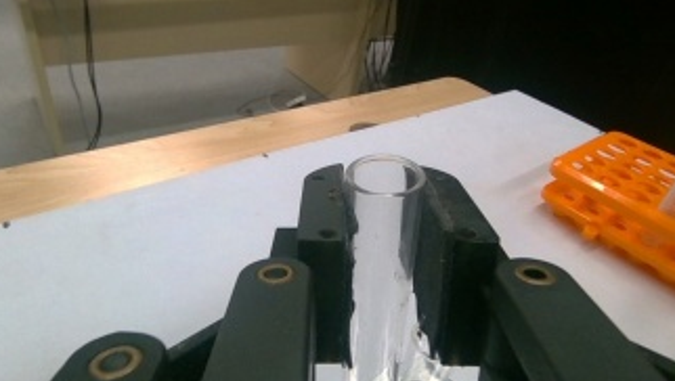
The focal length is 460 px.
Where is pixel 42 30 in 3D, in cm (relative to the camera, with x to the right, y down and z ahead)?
(-82.7, -45.0, 126.5)

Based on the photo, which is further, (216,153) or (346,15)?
(346,15)

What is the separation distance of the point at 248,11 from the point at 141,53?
0.388 metres

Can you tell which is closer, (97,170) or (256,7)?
(97,170)

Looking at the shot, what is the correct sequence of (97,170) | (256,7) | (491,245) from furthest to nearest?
1. (256,7)
2. (97,170)
3. (491,245)

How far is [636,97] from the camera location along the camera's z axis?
41.03 inches

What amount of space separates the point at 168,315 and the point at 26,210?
0.561ft

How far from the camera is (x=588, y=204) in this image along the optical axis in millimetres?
377

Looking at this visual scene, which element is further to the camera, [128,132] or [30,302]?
[128,132]

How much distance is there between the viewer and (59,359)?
0.741ft

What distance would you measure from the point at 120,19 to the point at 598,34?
1307 millimetres

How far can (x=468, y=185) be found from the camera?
41.6 centimetres

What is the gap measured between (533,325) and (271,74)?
2.322 meters

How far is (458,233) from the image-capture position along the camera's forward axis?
8.0cm

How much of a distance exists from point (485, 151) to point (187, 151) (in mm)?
298

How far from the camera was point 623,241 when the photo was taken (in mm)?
344

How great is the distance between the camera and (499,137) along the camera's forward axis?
50.3 cm

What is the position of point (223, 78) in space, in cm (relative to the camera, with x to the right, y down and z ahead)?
(-54.1, -53.0, 215.4)

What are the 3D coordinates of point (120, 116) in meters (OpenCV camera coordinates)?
(-0.838, -0.287, 1.745)

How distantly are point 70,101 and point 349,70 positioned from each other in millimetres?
1054

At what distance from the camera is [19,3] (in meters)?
1.205

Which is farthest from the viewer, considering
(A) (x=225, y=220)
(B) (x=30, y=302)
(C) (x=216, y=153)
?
(C) (x=216, y=153)

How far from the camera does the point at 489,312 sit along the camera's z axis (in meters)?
0.077
